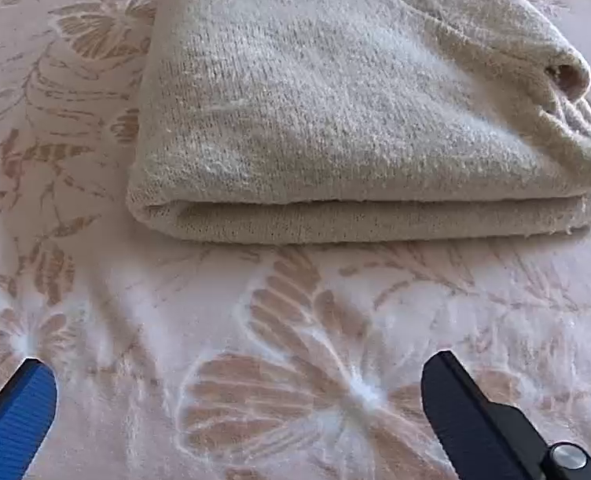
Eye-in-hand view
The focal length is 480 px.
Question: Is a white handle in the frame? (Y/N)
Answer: N.

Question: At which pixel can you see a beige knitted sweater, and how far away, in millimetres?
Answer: [355, 104], 216 millimeters

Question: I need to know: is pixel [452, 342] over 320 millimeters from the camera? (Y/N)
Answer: N.

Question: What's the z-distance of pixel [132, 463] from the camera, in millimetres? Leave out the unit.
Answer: 180

